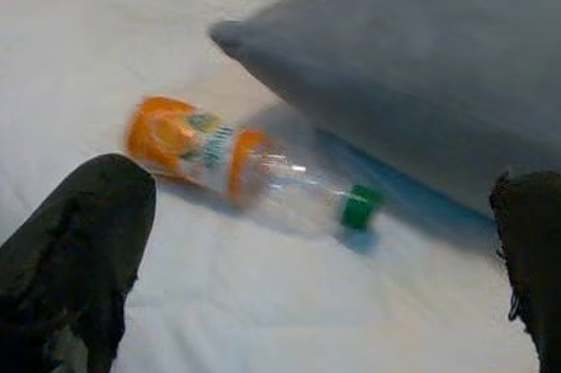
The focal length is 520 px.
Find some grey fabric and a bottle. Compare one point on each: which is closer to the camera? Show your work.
Grey fabric: at (467, 67), depth ≈ 28.9 cm
Bottle: at (179, 141), depth ≈ 35.1 cm
Depths: 28.9 < 35.1
Closer: grey fabric
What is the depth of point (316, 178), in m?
0.377
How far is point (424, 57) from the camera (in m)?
0.301
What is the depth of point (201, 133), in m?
0.351
